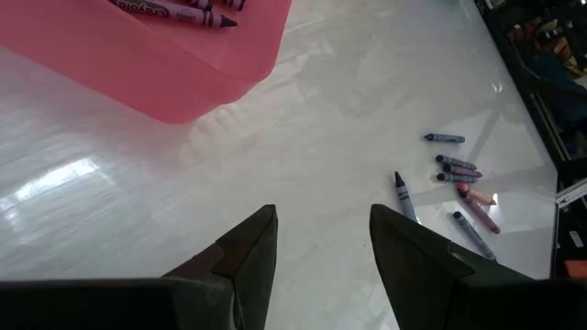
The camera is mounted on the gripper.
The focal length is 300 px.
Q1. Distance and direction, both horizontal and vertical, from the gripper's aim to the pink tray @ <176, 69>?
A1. left 5.5 cm, up 5.2 cm

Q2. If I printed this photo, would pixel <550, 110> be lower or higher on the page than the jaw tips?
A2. higher

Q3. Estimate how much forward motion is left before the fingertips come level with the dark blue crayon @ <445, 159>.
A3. approximately 21.3 cm

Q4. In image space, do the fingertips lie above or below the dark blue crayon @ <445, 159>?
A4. below

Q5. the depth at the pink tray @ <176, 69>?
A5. approximately 11.0 cm

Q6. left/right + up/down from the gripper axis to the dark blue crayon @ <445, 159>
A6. right 15.3 cm, down 4.9 cm

